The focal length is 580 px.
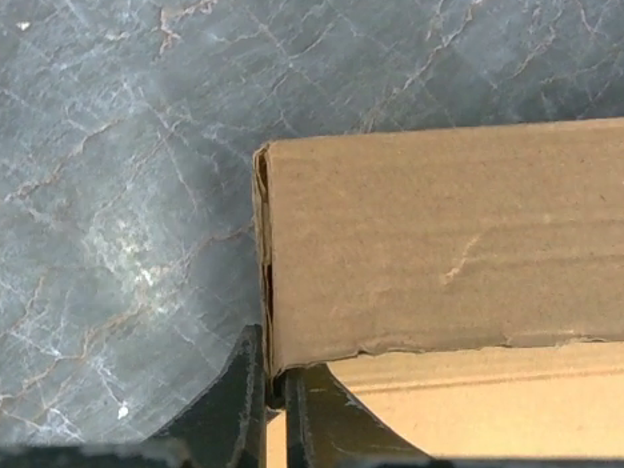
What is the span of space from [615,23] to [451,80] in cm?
6.3

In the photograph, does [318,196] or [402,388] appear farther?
[402,388]

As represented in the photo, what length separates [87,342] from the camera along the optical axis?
0.200 meters

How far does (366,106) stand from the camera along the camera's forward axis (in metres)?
0.204

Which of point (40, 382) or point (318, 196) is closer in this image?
point (318, 196)

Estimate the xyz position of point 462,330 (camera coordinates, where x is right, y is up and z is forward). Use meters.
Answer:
(0.028, -0.018, 0.107)

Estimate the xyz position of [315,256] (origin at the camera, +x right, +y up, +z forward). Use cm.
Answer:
(0.1, -0.4, 11.2)

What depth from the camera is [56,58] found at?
18.6 centimetres

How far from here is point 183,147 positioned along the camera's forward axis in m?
0.196

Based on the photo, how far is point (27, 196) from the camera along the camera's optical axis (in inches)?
7.50

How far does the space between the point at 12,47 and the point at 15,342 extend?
99mm

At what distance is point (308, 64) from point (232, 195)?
51 mm

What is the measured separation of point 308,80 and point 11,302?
0.421 feet

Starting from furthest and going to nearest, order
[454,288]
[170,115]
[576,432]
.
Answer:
1. [576,432]
2. [170,115]
3. [454,288]

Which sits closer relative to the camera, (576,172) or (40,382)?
(576,172)

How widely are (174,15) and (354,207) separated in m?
0.114

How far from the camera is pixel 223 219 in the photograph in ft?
0.661

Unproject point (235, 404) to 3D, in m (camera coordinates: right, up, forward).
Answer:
(-0.012, -0.027, 0.091)

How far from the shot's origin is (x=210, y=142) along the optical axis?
0.647ft

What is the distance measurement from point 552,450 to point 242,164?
158mm

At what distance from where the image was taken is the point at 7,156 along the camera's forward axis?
0.617 feet

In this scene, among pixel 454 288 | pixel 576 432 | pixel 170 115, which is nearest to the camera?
pixel 454 288

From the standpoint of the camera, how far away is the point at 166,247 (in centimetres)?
20.0
